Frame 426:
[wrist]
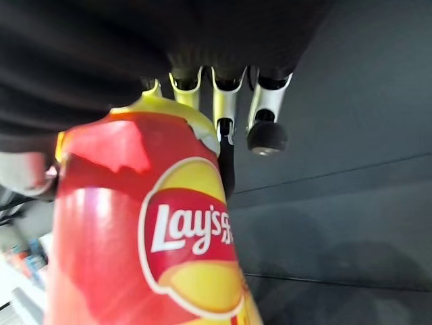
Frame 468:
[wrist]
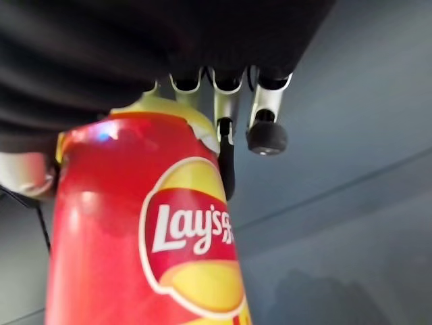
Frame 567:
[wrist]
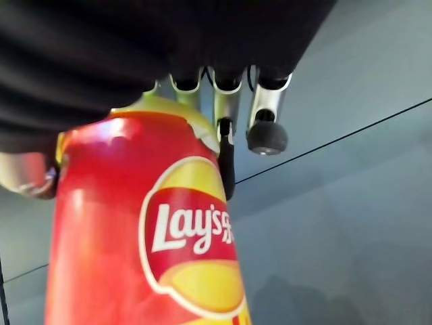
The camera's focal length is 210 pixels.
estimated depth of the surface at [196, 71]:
115 mm
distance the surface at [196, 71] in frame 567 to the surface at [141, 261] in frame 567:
97 mm
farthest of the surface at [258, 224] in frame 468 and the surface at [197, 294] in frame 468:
the surface at [258, 224] in frame 468
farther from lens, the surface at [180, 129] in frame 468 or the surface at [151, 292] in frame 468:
the surface at [180, 129] in frame 468
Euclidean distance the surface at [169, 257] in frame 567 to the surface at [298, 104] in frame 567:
271 mm
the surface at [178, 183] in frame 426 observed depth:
78 mm
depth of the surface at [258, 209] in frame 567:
279 mm
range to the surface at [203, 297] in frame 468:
66 mm
